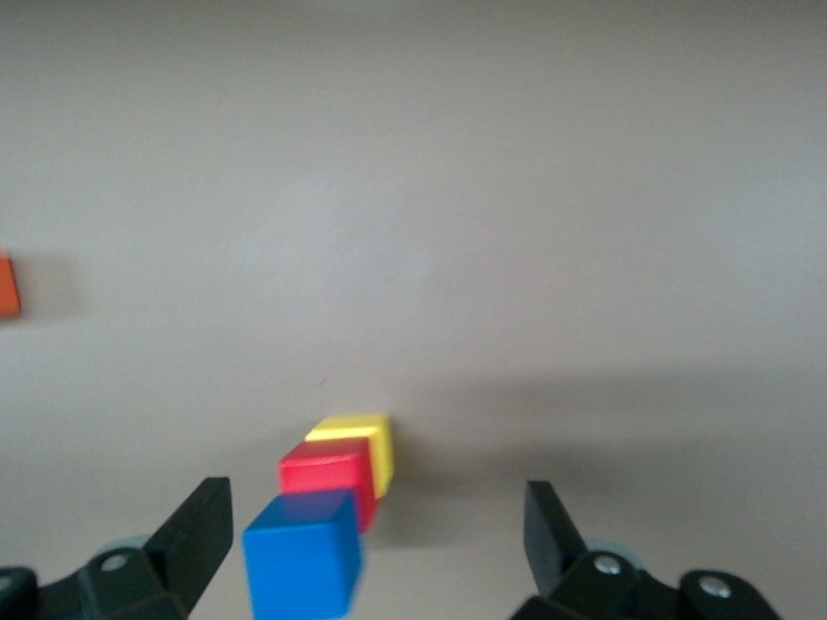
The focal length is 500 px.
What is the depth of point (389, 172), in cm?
38.5
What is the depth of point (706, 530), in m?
0.373
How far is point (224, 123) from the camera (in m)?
0.393
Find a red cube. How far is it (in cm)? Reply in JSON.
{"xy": [331, 464], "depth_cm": 29.1}
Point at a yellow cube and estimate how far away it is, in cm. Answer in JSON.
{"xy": [337, 426], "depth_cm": 35.7}
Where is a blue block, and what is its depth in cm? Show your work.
Position in the image: (303, 549)
Opposite edges: (246, 561), (360, 551)
Size in pixels = sqrt((360 - 246)**2 + (561 - 551)**2) = 114 px
Real size ~ 6.0 cm
Depth = focal length * real size / size in pixels = 500 * 6.0 / 114 = 26.3 cm
